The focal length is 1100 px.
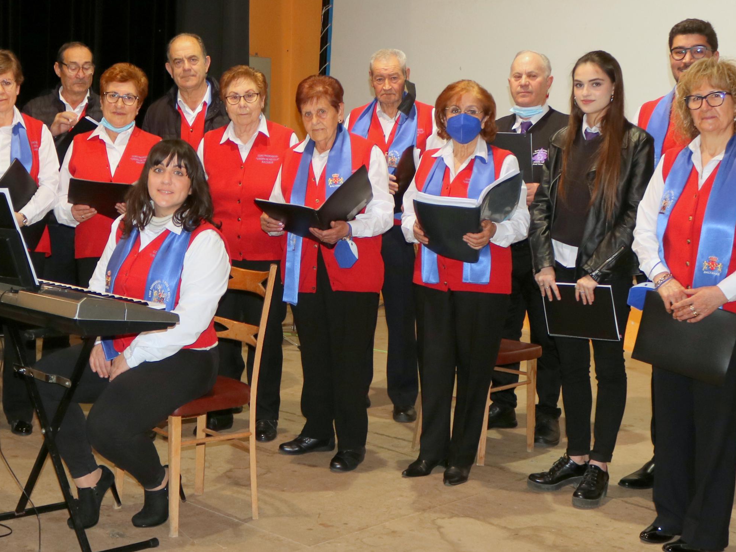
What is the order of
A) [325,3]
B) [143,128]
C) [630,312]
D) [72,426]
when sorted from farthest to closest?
[325,3] → [630,312] → [143,128] → [72,426]

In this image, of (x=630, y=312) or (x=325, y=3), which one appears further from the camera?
(x=325, y=3)

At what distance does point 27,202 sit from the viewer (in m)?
4.31

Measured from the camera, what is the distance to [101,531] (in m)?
3.54

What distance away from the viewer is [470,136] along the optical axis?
3.91 meters

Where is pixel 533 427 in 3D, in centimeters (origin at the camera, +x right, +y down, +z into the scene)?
(71, 65, 488)

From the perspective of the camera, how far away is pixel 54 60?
6817mm

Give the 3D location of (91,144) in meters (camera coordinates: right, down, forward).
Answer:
(-1.16, -0.55, 4.51)

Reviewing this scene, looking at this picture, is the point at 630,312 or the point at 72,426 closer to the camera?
the point at 72,426

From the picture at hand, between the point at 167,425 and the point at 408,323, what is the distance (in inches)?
67.2

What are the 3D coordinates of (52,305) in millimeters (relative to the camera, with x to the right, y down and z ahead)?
(-807, 76, 2754)

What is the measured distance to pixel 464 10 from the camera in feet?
24.0

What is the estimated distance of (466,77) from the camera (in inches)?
293

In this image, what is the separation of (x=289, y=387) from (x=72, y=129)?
177 centimetres

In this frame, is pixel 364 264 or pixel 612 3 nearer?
pixel 364 264

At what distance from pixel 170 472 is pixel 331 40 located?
5.34 metres

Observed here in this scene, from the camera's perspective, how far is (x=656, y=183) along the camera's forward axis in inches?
143

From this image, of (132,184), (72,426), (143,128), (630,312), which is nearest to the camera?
(72,426)

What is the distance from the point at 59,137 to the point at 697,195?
116 inches

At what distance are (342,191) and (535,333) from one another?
59.6 inches

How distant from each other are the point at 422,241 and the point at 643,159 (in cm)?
82

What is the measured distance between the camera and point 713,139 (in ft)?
11.4

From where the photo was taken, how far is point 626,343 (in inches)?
268
